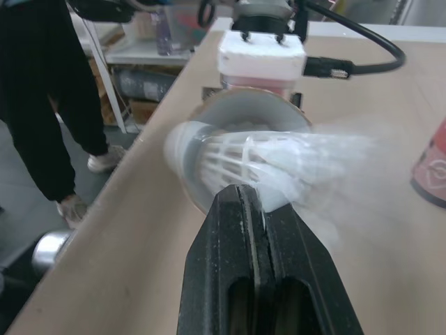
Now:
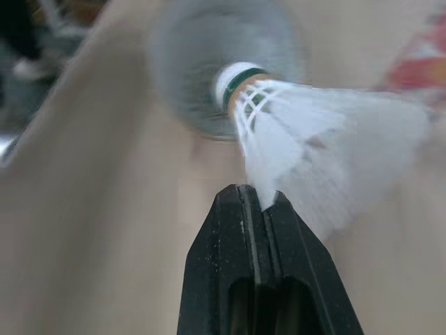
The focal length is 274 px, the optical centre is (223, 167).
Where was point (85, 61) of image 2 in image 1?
[134, 157]
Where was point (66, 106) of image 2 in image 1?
[114, 198]
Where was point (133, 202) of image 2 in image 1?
[167, 293]
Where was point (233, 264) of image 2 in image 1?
on the gripper
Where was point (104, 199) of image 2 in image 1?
[140, 290]
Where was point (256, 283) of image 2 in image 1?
on the gripper
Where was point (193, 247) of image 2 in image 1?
on the gripper
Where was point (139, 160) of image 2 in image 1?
[175, 248]
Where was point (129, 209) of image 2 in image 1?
[163, 301]
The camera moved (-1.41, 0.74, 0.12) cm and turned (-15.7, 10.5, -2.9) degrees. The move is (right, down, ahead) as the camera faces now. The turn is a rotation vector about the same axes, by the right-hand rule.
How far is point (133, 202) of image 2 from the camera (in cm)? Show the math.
Same point in image 1: (167, 293)
Lens distortion: small
Without the rotation = (167, 293) rotated by (15.7, -10.5, 2.9) degrees = (114, 211)
Parallax in x = 114 - 133 = -19 px
Pixels from centre = 114 - 223 = -109 px
Depth = (focal length * move right - pixels from centre * move ahead) / parallax = (274 * (-1.41) - (-109) * 0.12) / (-19) = (-386.34 - (-13.08)) / (-19) = -373.26 / (-19) = 19.6 cm
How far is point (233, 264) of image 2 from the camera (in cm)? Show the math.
Same point in image 1: it moves with the camera, so can't triangulate
Depth by eye: about 5.7 cm
